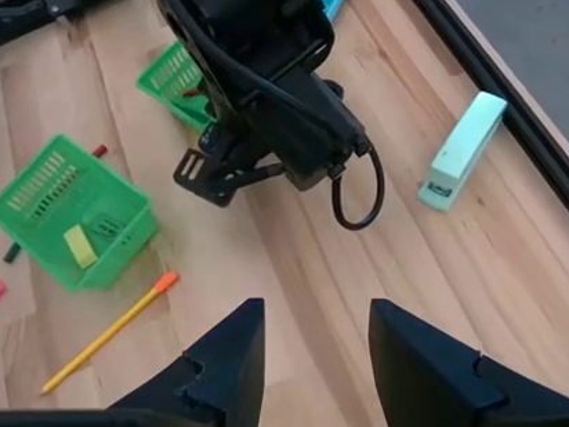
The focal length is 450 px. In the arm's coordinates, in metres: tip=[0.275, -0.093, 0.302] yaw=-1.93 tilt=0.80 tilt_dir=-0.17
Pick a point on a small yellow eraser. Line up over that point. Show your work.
Small yellow eraser: pixel (76, 236)
Spot straight below the gripper: (356, 404)
Gap right in the picture ≈ -0.290 m
Gap up in the picture ≈ 0.172 m
Picture right, in the arm's axes = (cos(yaw), sin(yaw)) = (cos(-1.93), sin(-1.93)) = (-0.352, -0.936)
Picture up, in the arm's axes = (-sin(yaw), cos(yaw)) = (0.936, -0.352)
Move = gap right * picture right + gap up * picture up = -0.290 * (-0.352, -0.936) + 0.172 * (0.936, -0.352) = (0.263, 0.211) m
Target = tip + move = (0.275, -0.093) + (0.263, 0.211) = (0.538, 0.118) m
Distance to move = sqrt(0.263^2 + 0.211^2) = 0.337 m
Already lined up (within 0.02 m)? 0.337 >= 0.02, so no
